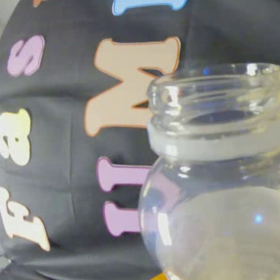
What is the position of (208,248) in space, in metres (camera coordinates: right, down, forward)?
(0.018, 0.036, 0.065)

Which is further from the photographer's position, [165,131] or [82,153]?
[82,153]

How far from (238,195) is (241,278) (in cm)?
3.1

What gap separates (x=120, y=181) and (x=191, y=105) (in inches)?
29.50

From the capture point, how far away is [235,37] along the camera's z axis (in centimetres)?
67.5

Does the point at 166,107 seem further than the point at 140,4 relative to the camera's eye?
No

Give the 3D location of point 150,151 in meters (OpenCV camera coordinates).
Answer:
(0.032, 0.039, 0.760)

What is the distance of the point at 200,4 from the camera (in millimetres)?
708

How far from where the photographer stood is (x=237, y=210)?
6.3cm

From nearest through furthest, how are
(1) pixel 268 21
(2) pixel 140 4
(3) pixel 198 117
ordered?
(3) pixel 198 117, (1) pixel 268 21, (2) pixel 140 4

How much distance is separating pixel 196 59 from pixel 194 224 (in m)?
0.732

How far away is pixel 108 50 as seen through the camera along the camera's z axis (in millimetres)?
798

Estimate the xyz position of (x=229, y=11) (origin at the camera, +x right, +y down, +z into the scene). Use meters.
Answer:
(0.229, -0.485, 0.678)

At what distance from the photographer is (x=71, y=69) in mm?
847

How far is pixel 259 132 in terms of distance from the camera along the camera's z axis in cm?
6.0

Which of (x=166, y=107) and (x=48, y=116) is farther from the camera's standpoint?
(x=48, y=116)

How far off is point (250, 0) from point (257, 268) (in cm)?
87.0

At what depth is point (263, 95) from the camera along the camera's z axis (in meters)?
0.059

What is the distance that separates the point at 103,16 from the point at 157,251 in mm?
940

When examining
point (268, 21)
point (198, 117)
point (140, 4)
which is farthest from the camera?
point (140, 4)

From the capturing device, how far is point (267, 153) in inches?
2.47

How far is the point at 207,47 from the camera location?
705mm

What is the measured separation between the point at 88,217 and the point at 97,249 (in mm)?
140
